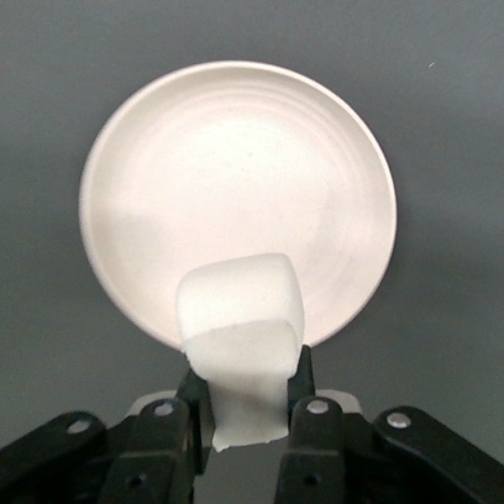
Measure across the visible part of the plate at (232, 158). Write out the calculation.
Physical size ≈ 20.1 cm
Edges: (80, 208), (394, 199)
Size in pixels = √((394 − 80)² + (208 − 199)²) = 314 px
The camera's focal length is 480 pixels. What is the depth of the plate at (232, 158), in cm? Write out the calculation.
Distance = focal length × physical size / size in pixels = 480 × 20.1 / 314 = 30.7 cm
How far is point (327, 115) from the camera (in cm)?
30.3
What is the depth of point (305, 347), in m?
0.156
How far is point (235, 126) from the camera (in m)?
0.311
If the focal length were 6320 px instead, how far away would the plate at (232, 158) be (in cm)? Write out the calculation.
Distance = focal length × physical size / size in pixels = 6320 × 20.1 / 314 = 404.6 cm
